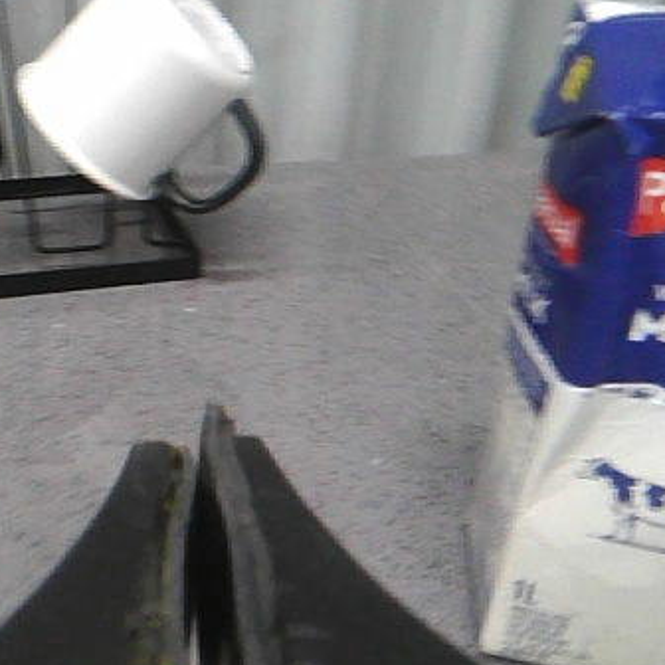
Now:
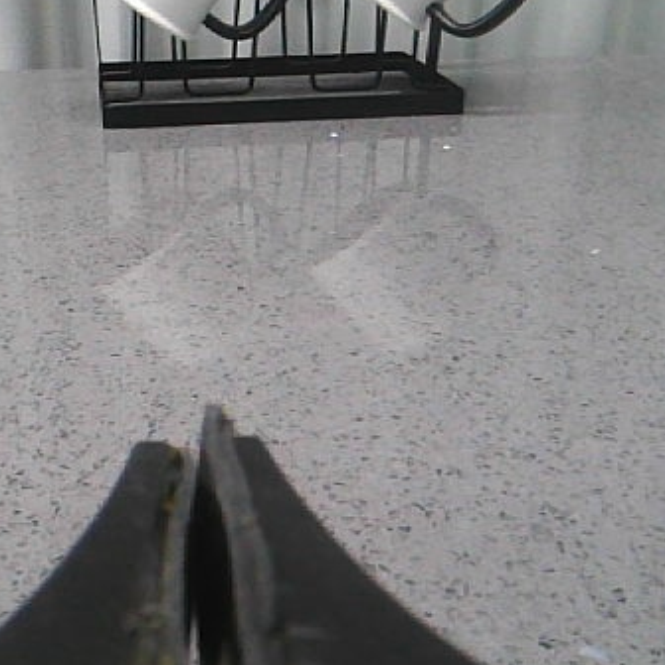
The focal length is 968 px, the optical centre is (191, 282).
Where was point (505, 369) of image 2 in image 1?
out of view
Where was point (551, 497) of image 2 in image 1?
out of view
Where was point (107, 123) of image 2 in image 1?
out of view
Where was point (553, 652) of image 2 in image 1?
out of view
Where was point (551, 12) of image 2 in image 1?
[298, 108]
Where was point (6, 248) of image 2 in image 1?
out of view
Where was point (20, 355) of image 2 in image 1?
out of view
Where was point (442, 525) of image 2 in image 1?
out of view
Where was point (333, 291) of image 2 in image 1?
out of view
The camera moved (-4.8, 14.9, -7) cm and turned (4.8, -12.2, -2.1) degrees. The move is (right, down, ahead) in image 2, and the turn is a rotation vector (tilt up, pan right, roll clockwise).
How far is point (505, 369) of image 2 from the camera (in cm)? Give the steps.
Same point in image 1: out of view, so can't triangulate
Estimated depth ≈ 31.3 cm
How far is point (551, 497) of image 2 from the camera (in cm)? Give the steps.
Same point in image 1: out of view, so can't triangulate
Estimated depth ≈ 25.2 cm
